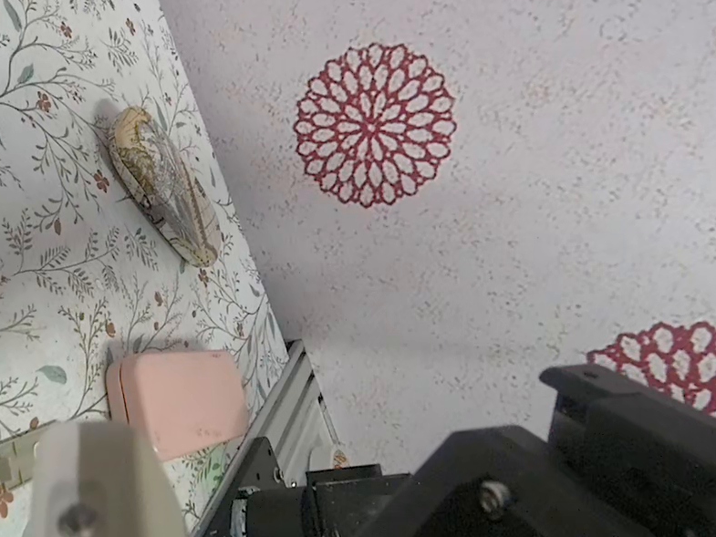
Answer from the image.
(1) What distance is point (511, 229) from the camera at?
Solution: 75.8 cm
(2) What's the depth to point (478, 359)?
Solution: 80.1 cm
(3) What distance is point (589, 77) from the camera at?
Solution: 71.0 cm
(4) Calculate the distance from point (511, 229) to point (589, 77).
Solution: 15.5 cm
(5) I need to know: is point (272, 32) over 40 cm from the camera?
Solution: yes
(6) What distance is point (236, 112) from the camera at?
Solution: 75.4 cm
